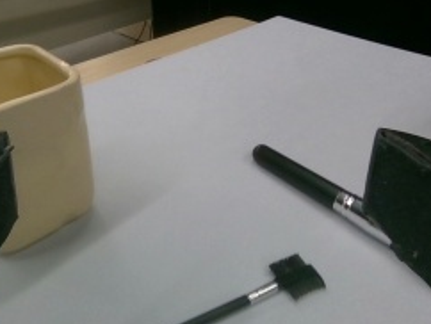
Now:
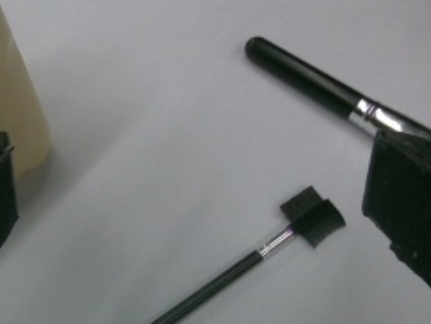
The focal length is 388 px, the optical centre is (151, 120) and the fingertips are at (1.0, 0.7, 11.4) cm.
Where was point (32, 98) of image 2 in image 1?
[87, 158]
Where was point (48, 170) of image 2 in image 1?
[88, 222]
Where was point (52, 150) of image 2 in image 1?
[93, 207]
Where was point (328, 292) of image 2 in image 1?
out of view
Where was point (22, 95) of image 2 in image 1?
[81, 151]
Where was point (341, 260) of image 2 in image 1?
[319, 315]
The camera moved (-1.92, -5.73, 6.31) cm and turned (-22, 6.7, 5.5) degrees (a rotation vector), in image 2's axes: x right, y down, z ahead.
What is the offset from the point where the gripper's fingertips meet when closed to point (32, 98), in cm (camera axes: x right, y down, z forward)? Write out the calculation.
Match in image 1: (87, 158)
Lens distortion: small
Corrected for the turn = (87, 158) rotated by (22, -6.7, -5.5) degrees = (32, 14)
Parallax in y = 14 - 98 = -84 px
Pixels from centre = 14 - 120 = -106 px
Depth = (focal length * move down - pixels from centre * move ahead) / parallax = (388 * (-5.73) - (-106) * 6.31) / (-84) = (-2223.24 - (-668.86)) / (-84) = -1554.38 / (-84) = 18.5 cm
Right of the camera = (x - centre x) * depth / focal length = (32 - 151) * 18.5 / 388 = -5.7 cm
Down from the camera = (y - centre y) * depth / focal length = (98 - 120) * 18.5 / 388 = -1.0 cm
From the fingertips = (right, down, depth) - fingertips = (-5.7, -1.0, 18.5) - (1.0, 0.7, 11.4) = (-6.7, -1.7, 7.1) cm
Between the fingers? no
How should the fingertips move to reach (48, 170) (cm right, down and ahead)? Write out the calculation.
Match in image 1: (88, 222)
Lens distortion: small
Corrected for the turn = (88, 222) rotated by (22, -6.7, -5.5) degrees = (45, 79)
Parallax in y = 79 - 170 = -91 px
Pixels from centre = 79 - 120 = -41 px
Depth = (focal length * move down - pixels from centre * move ahead) / parallax = (388 * (-5.73) - (-41) * 6.31) / (-91) = (-2223.24 - (-258.71)) / (-91) = -1964.53 / (-91) = 21.6 cm
Right of the camera = (x - centre x) * depth / focal length = (48 - 151) * 21.6 / 388 = -5.7 cm
Down from the camera = (y - centre y) * depth / focal length = (170 - 120) * 21.6 / 388 = 2.8 cm
From the fingertips = (right, down, depth) - fingertips = (-5.7, 2.8, 21.6) - (1.0, 0.7, 11.4) = (-6.7, 2.1, 10.2) cm
Between the fingers? no
